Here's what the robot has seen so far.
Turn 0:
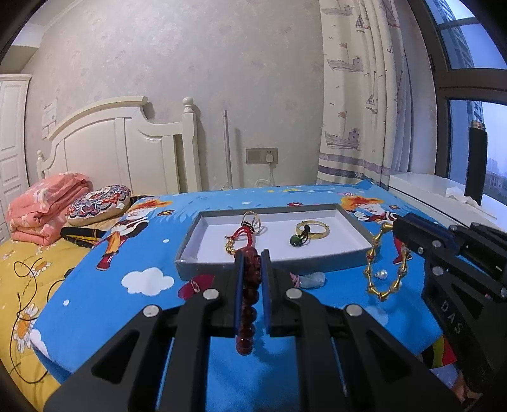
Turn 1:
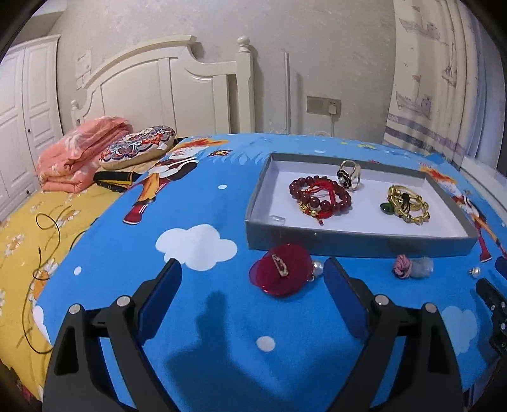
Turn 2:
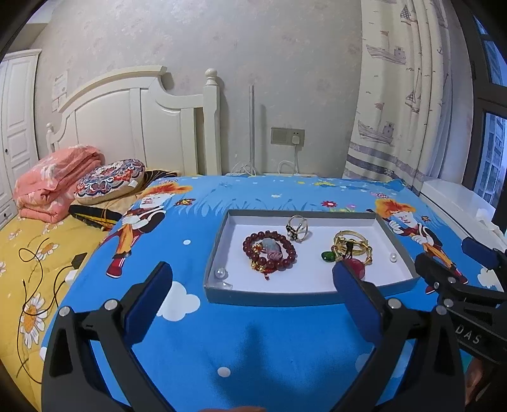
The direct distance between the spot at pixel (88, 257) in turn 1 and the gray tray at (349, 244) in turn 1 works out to 28 cm.
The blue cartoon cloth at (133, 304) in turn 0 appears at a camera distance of 19 cm.
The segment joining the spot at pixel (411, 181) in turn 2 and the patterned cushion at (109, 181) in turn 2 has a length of 111 cm.
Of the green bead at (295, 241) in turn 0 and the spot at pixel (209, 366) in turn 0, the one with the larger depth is the green bead at (295, 241) in turn 0.
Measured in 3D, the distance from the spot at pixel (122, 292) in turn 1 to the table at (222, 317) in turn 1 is 10 cm.
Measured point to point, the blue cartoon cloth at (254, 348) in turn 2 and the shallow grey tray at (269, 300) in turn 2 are 6 cm apart.
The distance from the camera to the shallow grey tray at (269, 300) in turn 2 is 20 cm.
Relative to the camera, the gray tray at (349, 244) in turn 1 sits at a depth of 15 cm.
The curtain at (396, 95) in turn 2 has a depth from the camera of 53 cm.
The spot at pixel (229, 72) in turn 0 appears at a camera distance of 89 cm.
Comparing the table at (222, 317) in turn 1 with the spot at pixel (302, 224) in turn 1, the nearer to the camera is the table at (222, 317) in turn 1.
